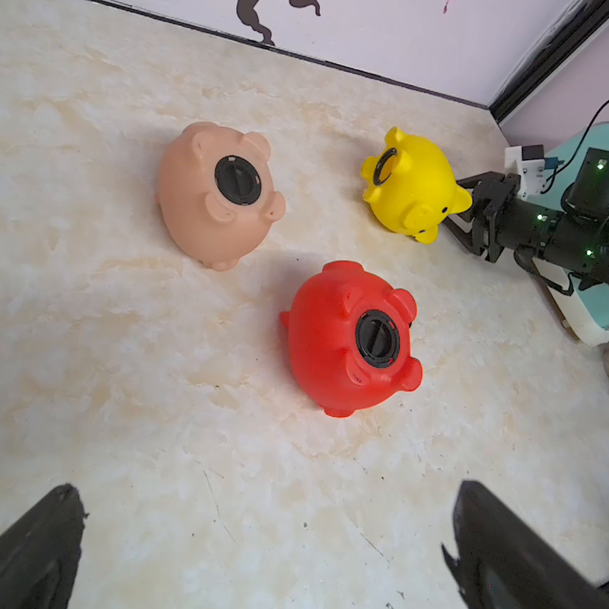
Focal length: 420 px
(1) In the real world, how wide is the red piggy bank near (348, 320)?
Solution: approx. 10.3 centimetres
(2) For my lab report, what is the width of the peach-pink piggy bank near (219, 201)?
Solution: approx. 10.8 centimetres
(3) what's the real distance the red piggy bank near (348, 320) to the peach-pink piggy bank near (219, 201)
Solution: approx. 13.4 centimetres
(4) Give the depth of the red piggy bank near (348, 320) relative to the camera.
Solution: approx. 32.1 centimetres
